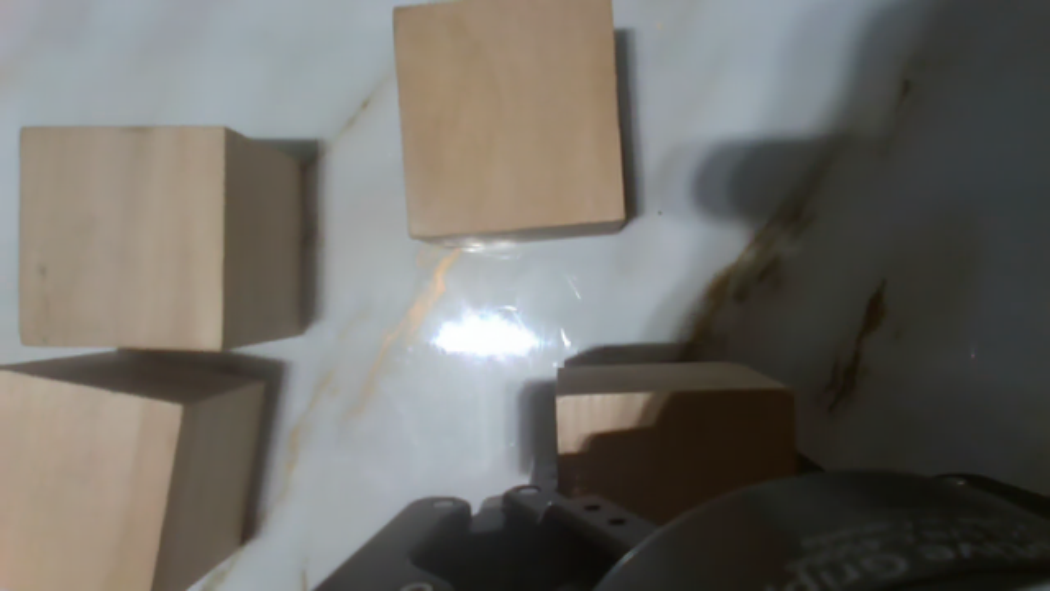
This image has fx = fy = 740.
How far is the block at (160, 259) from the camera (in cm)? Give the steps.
Actual size ≈ 6.0 cm
Opposite edges: (160, 127), (160, 348)
Size in pixels = 348 - 127 = 221 px
Depth = focal length · actual size / size in pixels = 740 · 6.0 / 221 = 20.1 cm
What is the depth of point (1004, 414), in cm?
24.2
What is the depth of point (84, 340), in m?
0.204
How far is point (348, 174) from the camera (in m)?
0.256
